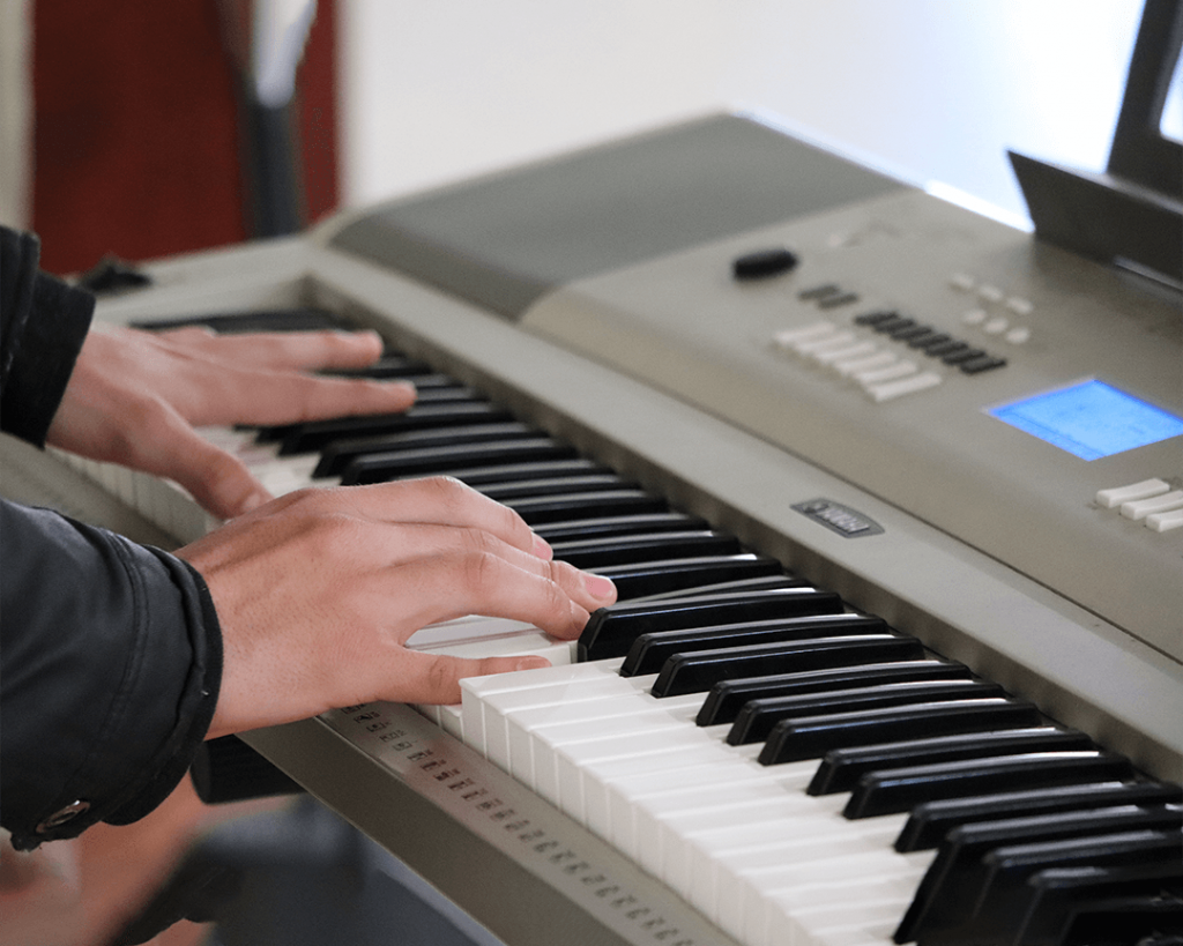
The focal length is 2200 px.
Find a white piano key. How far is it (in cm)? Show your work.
Location: (773, 851)
Edges: (692, 878), (900, 818)
Span in the image = sqrt((900 - 692)^2 + (878 - 818)^2) = 216 px
Physical span: about 5.7 cm
Depth = focal length * physical span / span in the image = 2200 * 5.7 / 216 = 58.1 cm
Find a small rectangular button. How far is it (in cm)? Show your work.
Location: (1130, 492)
Edges: (1096, 500), (1168, 485)
Span in the image = sqrt((1168 - 1096)^2 + (500 - 485)^2) = 74 px
Physical span: about 2.3 cm
Depth = focal length * physical span / span in the image = 2200 * 2.3 / 74 = 68.4 cm
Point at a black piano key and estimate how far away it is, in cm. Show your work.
Location: (980, 779)
Edges: (847, 802), (1126, 759)
Span in the image = sqrt((1126 - 847)^2 + (802 - 759)^2) = 282 px
Physical span: about 7.7 cm
Depth = focal length * physical span / span in the image = 2200 * 7.7 / 282 = 60.1 cm
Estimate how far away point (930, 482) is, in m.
0.73
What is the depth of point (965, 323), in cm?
82.1
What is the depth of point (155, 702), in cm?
62.3
